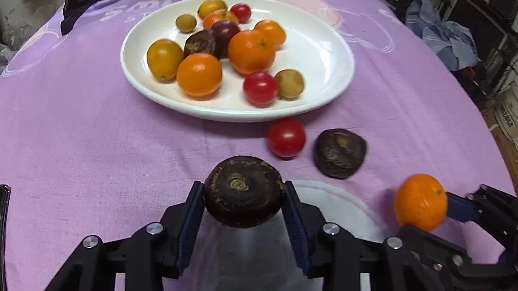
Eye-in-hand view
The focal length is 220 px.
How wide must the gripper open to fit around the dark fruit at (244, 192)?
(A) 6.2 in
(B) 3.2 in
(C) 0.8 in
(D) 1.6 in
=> (D) 1.6 in
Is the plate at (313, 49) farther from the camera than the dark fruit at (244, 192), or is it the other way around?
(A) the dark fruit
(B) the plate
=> (B) the plate
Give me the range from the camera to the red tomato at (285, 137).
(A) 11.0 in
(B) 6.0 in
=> (B) 6.0 in
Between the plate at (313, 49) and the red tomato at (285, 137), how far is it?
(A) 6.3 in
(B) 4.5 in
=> (A) 6.3 in
